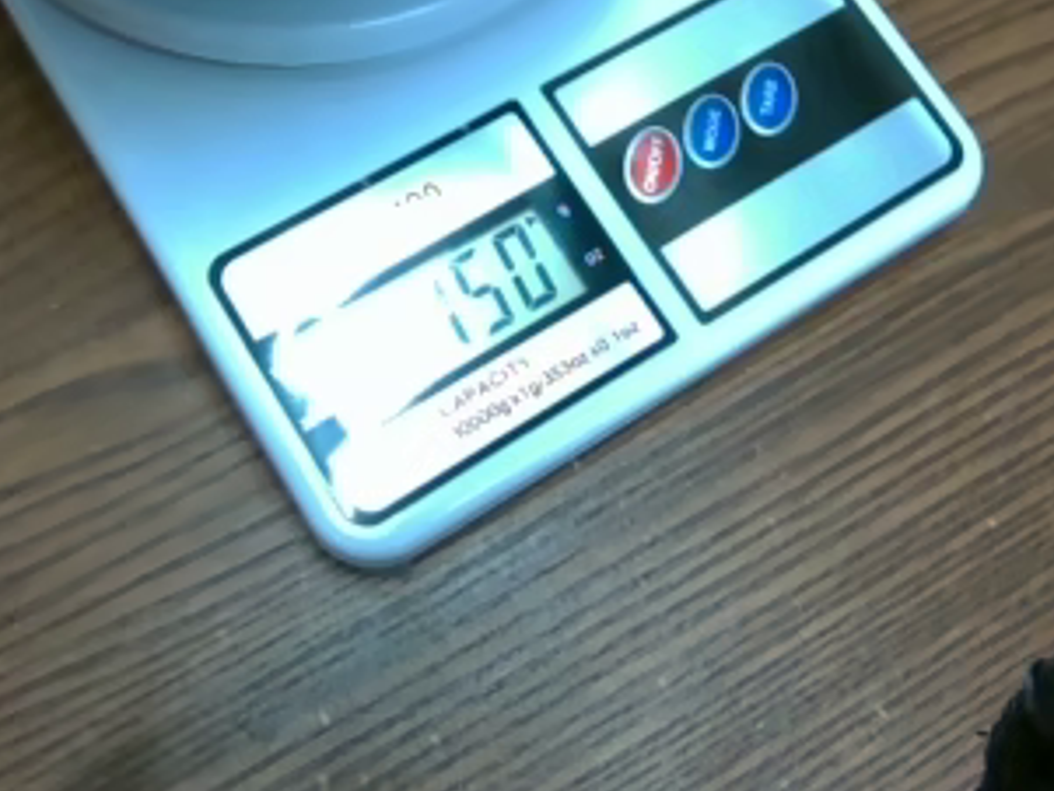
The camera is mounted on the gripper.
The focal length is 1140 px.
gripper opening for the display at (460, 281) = 0.07m.
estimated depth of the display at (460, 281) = 0.21m.
